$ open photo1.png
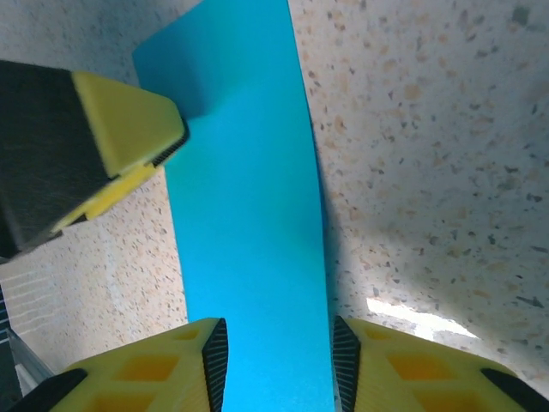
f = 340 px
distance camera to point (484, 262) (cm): 9.0
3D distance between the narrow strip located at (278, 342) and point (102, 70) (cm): 18.6
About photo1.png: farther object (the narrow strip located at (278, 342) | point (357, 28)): narrow strip located at (278, 342)
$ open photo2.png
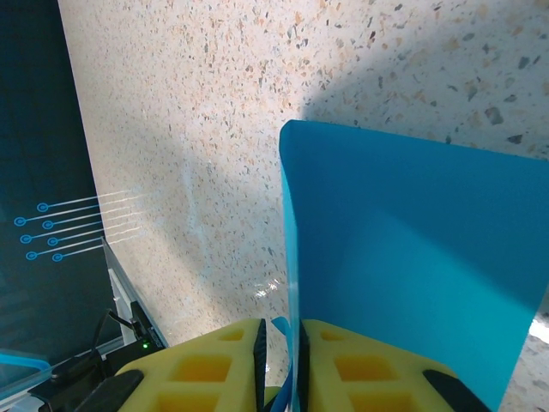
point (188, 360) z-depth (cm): 6.8
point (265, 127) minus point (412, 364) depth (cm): 9.8
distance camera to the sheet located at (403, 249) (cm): 11.1
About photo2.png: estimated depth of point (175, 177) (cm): 27.2
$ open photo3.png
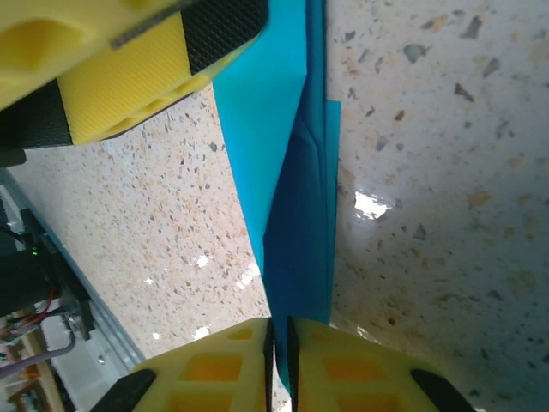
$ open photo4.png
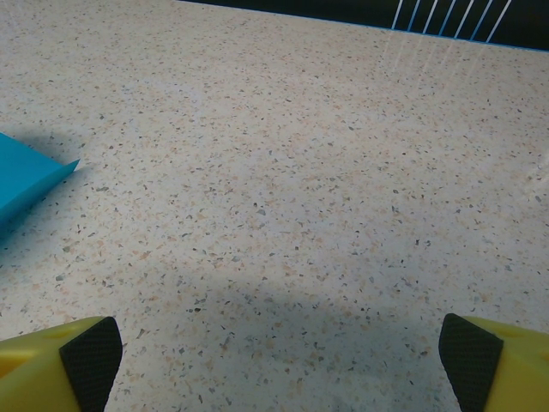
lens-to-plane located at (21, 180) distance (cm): 18.6
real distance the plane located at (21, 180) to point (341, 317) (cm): 19.0
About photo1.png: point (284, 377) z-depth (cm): 14.9
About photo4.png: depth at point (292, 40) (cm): 34.2
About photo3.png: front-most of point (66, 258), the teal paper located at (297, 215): teal paper located at (297, 215)
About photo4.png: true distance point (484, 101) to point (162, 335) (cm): 31.7
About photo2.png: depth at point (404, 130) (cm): 10.4
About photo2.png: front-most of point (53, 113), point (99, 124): point (99, 124)
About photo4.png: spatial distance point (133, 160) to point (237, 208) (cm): 8.1
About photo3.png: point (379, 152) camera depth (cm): 7.3
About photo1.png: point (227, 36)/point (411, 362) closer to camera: point (411, 362)
